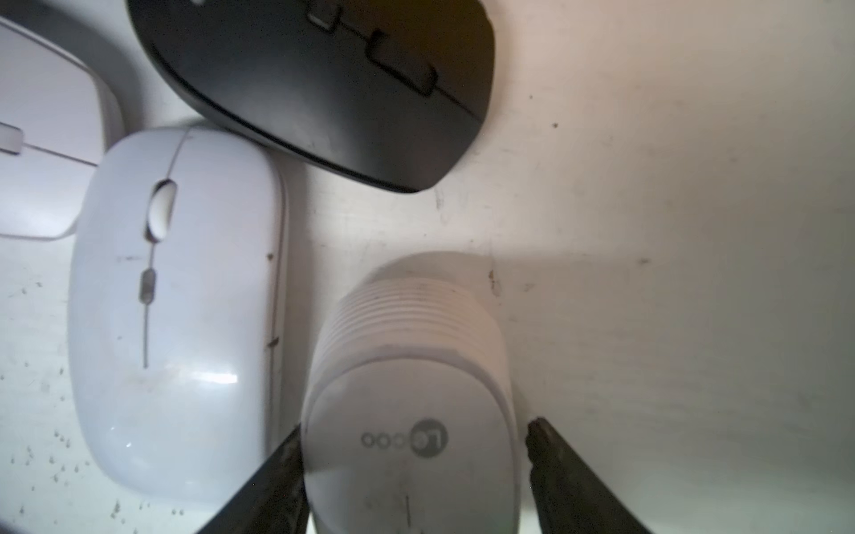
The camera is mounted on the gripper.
The smooth white mouse at 175,313 — how much sideways and how much up or down to line up?
A: 6.5 cm left, 4.3 cm down B: 6.5 cm right, 4.3 cm up C: 6.5 cm right, 4.3 cm down D: 6.5 cm left, 4.3 cm up
D: 6.5 cm left, 4.3 cm up
on the wrist cam picture how far up or down is the ribbed white mouse at 412,392 from where the fingers aim
A: 3.0 cm up B: 3.0 cm down
A: 3.0 cm up
Give the horizontal offset in the image from the fingertips to the ribbed white mouse at 412,392.
0.3 cm left
